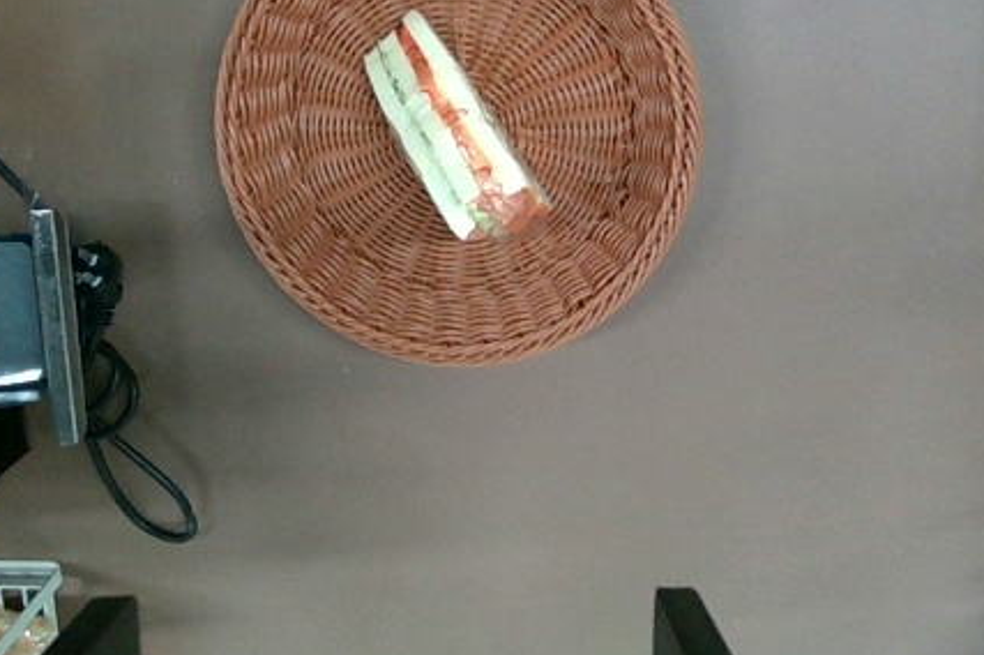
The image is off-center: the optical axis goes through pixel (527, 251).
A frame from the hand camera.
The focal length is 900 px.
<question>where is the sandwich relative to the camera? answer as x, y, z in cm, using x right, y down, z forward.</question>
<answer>(-4.1, -6.8, 49.3)</answer>
